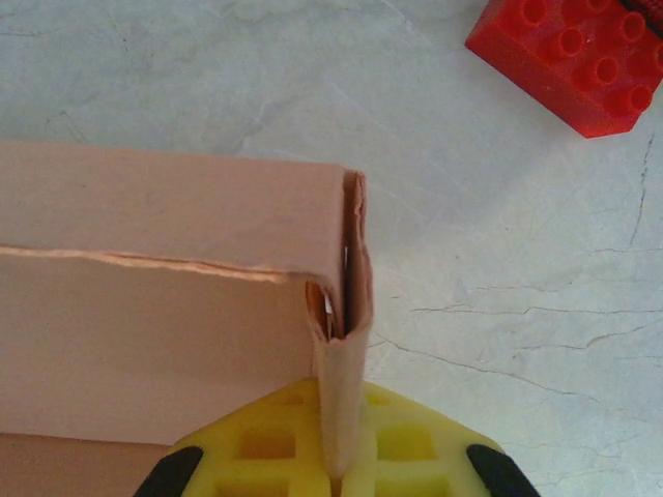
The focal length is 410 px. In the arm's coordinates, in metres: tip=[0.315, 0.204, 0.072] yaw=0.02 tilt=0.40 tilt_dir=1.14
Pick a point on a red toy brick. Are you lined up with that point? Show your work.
Red toy brick: at (585, 56)
Going straight down, the gripper lands at: (318, 367)
Error right in the picture ~ 0.093 m
Error up in the picture ~ 0.094 m
Picture right, in the arm's axes = (cos(yaw), sin(yaw)) = (cos(0.02), sin(0.02)) = (1.000, 0.020)
Picture up, in the arm's axes = (-sin(yaw), cos(yaw)) = (-0.020, 1.000)
Move = error right * picture right + error up * picture up = 0.093 * (1.000, 0.020) + 0.094 * (-0.020, 1.000) = (0.091, 0.096) m
Goal = tip + move = (0.315, 0.204) + (0.091, 0.096) = (0.406, 0.300) m
Distance to move = sqrt(0.091**2 + 0.096**2) = 0.132 m
Lined up (within 0.02 m)? 0.132 >= 0.02, so no
